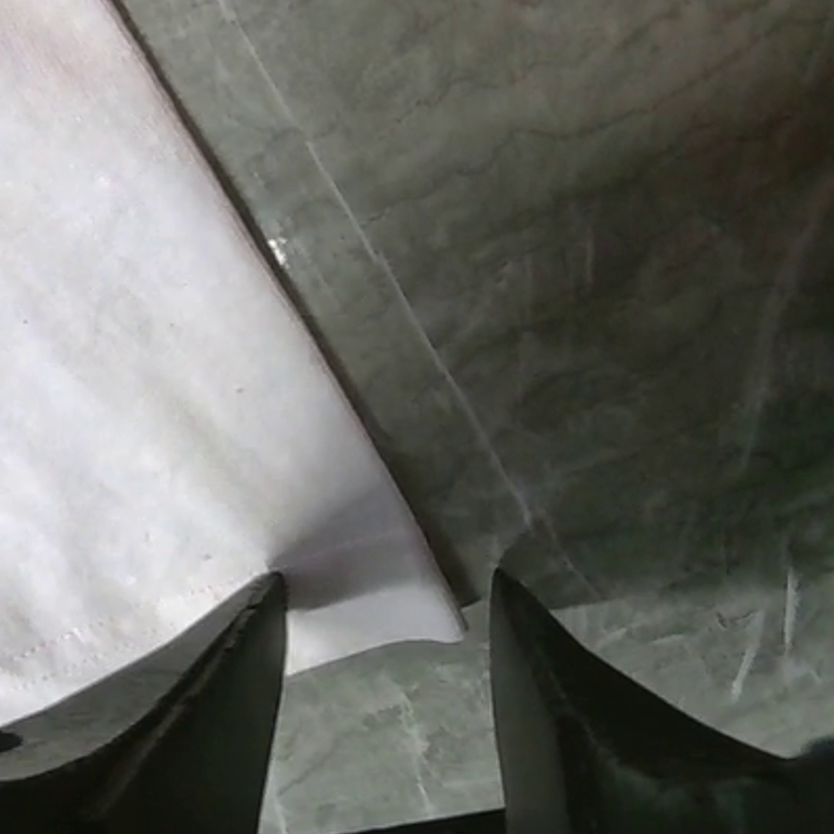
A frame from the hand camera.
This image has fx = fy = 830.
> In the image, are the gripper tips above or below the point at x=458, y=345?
In the image, the gripper tips are below the point at x=458, y=345.
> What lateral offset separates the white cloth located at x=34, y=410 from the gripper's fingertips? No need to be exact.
The lateral shift required before the jaws line up with the white cloth located at x=34, y=410 is 57 mm to the left.
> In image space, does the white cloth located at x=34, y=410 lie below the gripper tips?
No.
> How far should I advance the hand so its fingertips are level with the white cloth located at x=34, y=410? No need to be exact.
The forward offset of the white cloth located at x=34, y=410 from the gripper's fingertips along the gripper's axis is 15 mm.
